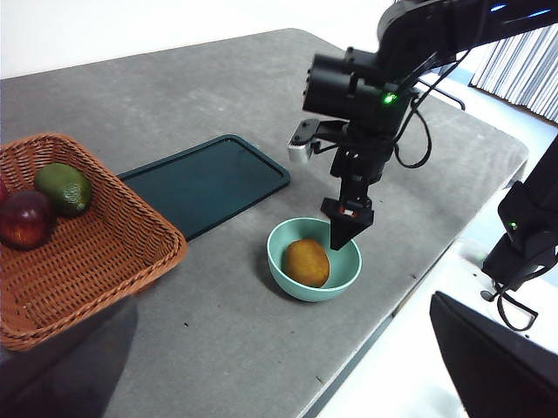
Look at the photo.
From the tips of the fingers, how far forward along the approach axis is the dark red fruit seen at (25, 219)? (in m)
~0.299 m
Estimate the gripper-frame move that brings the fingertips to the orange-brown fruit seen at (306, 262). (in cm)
right by 2.5 cm, down by 16.0 cm and forward by 32.8 cm
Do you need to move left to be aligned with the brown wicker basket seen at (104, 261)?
yes
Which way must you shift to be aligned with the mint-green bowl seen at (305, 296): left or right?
right
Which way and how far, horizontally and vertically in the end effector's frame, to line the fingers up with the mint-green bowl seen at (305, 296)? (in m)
right by 0.023 m and down by 0.190 m
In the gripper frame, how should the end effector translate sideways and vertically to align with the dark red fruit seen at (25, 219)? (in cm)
left by 28.6 cm and down by 9.2 cm
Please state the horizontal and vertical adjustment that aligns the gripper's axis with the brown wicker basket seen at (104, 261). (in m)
left by 0.217 m and down by 0.153 m
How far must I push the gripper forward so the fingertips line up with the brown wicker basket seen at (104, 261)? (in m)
~0.317 m
